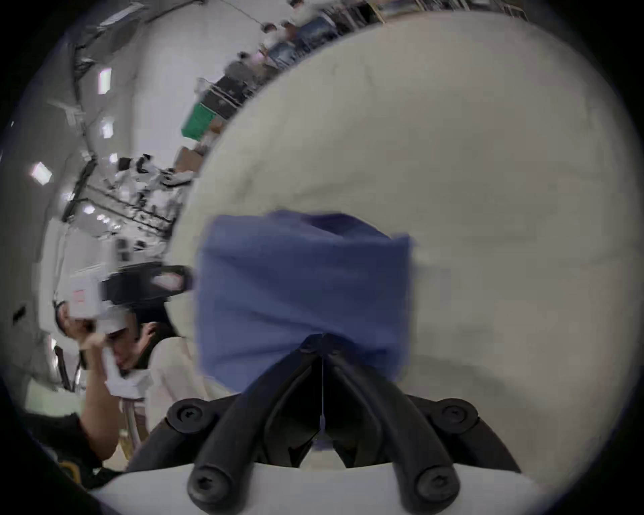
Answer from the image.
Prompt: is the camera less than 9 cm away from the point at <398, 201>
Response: No

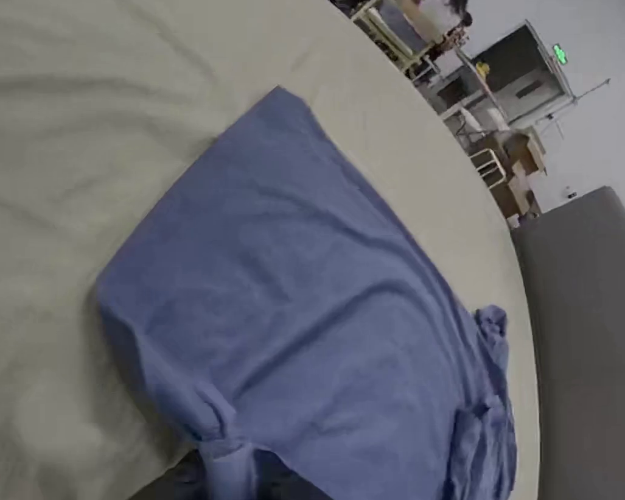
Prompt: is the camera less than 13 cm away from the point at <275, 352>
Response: No

